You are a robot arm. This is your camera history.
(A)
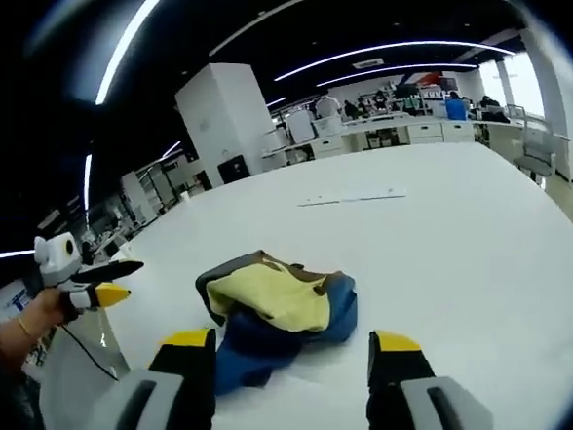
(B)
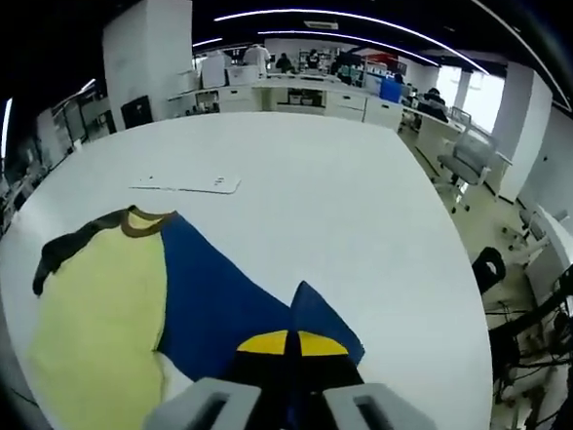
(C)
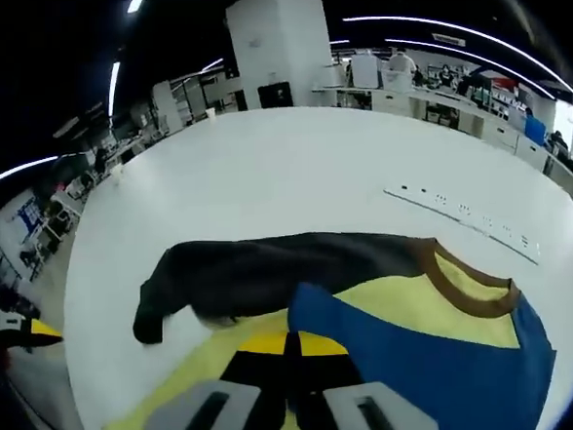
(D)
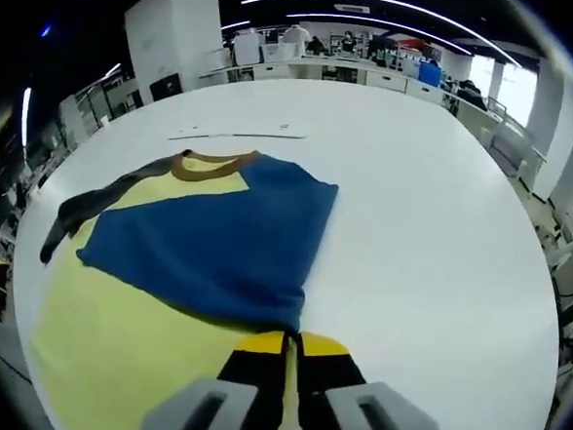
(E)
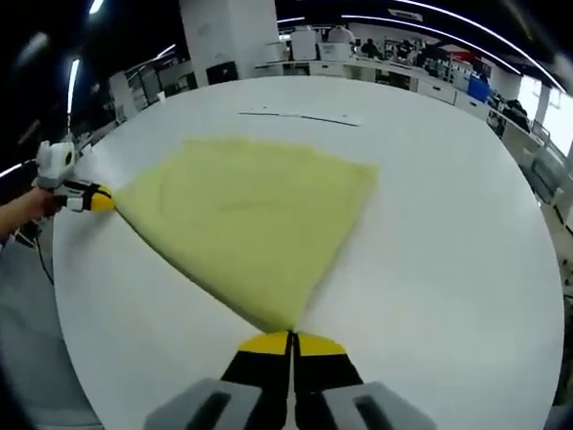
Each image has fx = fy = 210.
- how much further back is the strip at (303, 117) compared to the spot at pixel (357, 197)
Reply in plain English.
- In this image, the strip at (303, 117) is behind the spot at pixel (357, 197) by roughly 0.19 meters.
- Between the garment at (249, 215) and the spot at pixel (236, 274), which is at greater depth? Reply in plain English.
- Of the garment at (249, 215) and the spot at pixel (236, 274), the one sitting further away is the garment at (249, 215).
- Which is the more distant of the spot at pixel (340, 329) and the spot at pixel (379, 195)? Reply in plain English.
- Between the spot at pixel (340, 329) and the spot at pixel (379, 195), the object deeper in the scene is the spot at pixel (379, 195).
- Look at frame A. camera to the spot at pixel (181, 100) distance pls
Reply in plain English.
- The depth at the spot at pixel (181, 100) is 2.81 meters.
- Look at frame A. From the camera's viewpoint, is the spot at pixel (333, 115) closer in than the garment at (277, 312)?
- No
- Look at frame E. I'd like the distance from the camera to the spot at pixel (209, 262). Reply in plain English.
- The distance from the camera to the spot at pixel (209, 262) is 0.17 meters.
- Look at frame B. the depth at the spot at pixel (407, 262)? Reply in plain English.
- Relative to the camera, the spot at pixel (407, 262) sits at a depth of 0.24 meters.
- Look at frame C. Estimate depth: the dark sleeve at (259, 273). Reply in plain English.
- The depth of the dark sleeve at (259, 273) is 0.19 meters.
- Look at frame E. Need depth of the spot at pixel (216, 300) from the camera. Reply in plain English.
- The distance between the lens and the spot at pixel (216, 300) is 0.14 meters.
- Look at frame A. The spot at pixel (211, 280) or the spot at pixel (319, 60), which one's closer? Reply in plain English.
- The spot at pixel (319, 60) and the spot at pixel (211, 280) differ in depth, and the closer of them is the spot at pixel (211, 280).
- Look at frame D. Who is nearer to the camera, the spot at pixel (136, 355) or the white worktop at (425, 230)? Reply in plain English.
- Of the white worktop at (425, 230) and the spot at pixel (136, 355), the one nearer the lens is the spot at pixel (136, 355).
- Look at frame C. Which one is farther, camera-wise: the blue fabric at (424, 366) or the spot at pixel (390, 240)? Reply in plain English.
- Comparing the spot at pixel (390, 240) and the blue fabric at (424, 366), the more distant object is the spot at pixel (390, 240).
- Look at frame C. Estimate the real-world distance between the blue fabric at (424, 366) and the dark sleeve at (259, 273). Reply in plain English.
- Taking depth into account, the blue fabric at (424, 366) and the dark sleeve at (259, 273) are 0.17 meters apart.
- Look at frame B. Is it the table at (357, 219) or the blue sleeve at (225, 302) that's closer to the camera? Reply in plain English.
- Of the two, the table at (357, 219) and the blue sleeve at (225, 302), the one nearest the camera is the blue sleeve.
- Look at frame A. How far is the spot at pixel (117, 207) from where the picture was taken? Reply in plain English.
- The picture puts the spot at pixel (117, 207) at a depth of 4.32 meters.
